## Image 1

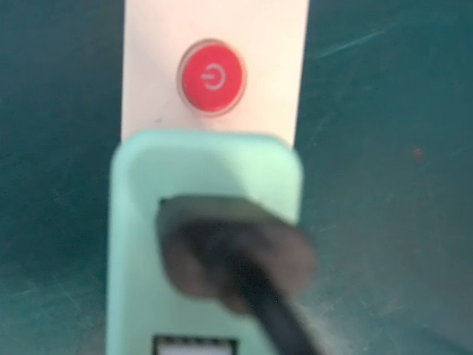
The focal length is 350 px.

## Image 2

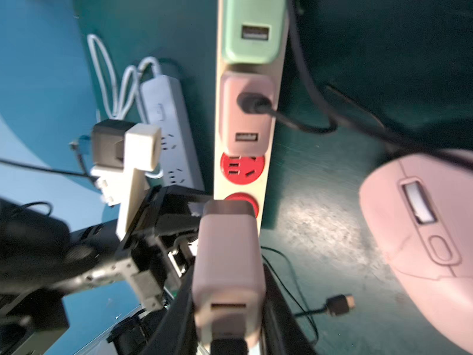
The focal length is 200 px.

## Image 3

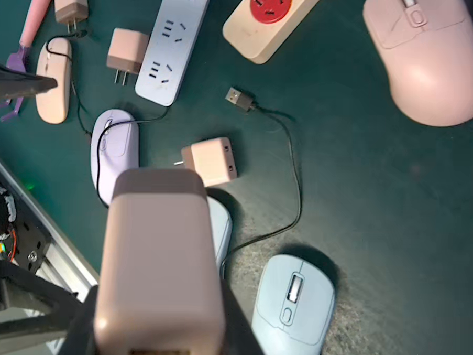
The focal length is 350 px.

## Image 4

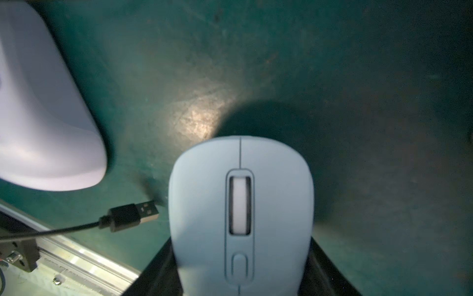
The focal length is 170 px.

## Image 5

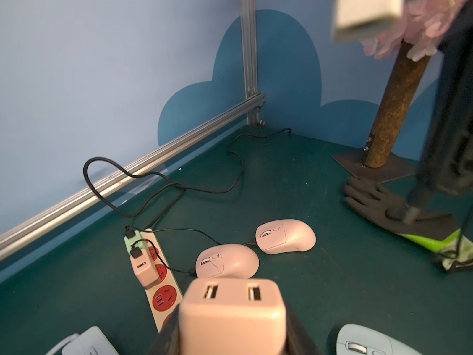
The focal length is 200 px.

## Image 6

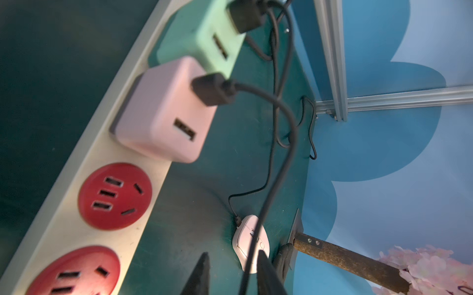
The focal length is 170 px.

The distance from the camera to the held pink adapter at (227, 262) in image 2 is 7 cm.
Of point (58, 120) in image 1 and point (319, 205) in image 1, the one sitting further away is point (319, 205) in image 1.
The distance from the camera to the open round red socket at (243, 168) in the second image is 15 cm.
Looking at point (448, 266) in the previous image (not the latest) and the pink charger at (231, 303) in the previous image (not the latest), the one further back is point (448, 266) in the previous image (not the latest).
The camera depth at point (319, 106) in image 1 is 13 cm.
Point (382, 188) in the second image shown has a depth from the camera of 11 cm.
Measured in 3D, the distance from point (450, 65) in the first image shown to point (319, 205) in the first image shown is 6 cm.
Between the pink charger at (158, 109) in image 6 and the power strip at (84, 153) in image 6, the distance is 5 cm.
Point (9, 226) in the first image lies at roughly 10 cm from the camera.
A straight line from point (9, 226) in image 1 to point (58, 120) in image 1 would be 4 cm long.
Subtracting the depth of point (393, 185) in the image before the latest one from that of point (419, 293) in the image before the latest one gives -17 cm.
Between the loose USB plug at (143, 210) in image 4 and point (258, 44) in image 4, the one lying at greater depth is the loose USB plug at (143, 210) in image 4.
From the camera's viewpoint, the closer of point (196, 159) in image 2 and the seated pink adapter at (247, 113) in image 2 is the seated pink adapter at (247, 113) in image 2.
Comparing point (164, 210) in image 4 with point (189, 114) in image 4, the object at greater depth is point (164, 210) in image 4.
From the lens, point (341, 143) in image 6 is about 58 cm away.
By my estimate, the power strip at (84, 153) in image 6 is 8 cm from the camera.
